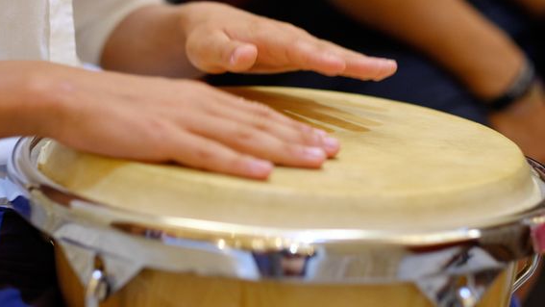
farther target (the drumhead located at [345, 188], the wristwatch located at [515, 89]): wristwatch
